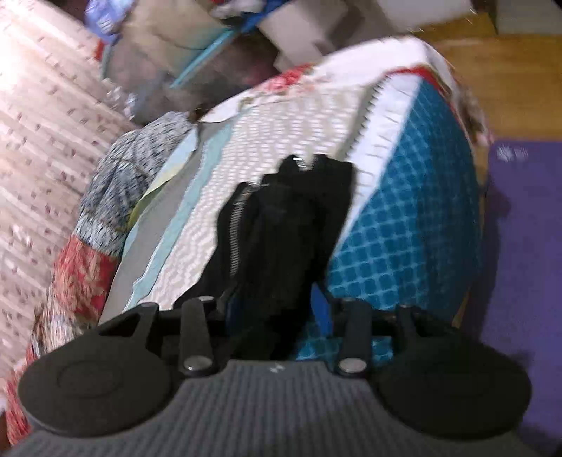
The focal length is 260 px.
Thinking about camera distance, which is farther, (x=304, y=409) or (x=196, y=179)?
(x=196, y=179)

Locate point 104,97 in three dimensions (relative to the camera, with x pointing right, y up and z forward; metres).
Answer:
(-0.922, 0.698, 1.045)

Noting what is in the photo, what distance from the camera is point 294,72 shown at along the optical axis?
1.478ft

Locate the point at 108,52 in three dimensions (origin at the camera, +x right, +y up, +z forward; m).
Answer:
(-0.691, 0.719, 0.716)

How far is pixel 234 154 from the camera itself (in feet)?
1.34

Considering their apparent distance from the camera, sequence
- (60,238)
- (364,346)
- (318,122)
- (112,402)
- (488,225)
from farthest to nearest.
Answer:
(60,238) > (488,225) > (318,122) > (364,346) > (112,402)

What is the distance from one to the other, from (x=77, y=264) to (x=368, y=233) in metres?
0.81

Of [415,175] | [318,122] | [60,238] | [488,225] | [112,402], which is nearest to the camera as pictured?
[112,402]

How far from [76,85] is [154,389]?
156.8 cm

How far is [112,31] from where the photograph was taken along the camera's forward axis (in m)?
0.48

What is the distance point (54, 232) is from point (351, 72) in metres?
1.47

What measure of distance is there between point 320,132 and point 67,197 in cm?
136.8

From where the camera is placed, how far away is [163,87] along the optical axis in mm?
805

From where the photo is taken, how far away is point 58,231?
1.02 metres

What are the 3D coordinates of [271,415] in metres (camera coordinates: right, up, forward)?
(-0.001, -0.036, 0.042)

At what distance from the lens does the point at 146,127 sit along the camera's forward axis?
746 mm

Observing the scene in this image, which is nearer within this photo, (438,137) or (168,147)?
(438,137)

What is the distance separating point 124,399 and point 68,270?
840 mm

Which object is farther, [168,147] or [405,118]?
[168,147]

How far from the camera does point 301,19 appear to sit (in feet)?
1.24

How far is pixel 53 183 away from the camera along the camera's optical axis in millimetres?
968

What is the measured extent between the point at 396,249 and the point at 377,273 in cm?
2.2

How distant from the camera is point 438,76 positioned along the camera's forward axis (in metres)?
0.23
